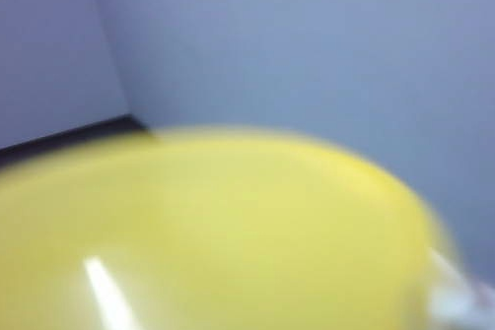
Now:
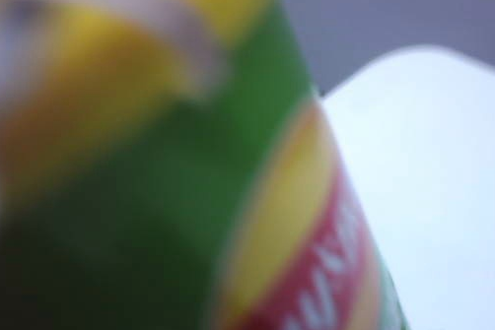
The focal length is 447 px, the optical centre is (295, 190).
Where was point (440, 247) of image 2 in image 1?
out of view
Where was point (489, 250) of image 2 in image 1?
out of view
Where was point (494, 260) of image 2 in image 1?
out of view
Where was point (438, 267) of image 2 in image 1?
out of view
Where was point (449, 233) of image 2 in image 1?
out of view
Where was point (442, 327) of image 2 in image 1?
out of view
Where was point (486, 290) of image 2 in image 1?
out of view
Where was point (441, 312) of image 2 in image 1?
out of view
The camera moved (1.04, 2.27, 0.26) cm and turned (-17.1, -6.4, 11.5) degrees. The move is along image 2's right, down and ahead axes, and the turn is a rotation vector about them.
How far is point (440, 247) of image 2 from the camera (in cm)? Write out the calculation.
Same point in image 1: out of view, so can't triangulate
Depth: about 25.3 cm
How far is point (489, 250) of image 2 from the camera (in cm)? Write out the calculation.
Same point in image 1: out of view, so can't triangulate
Depth: about 24.0 cm
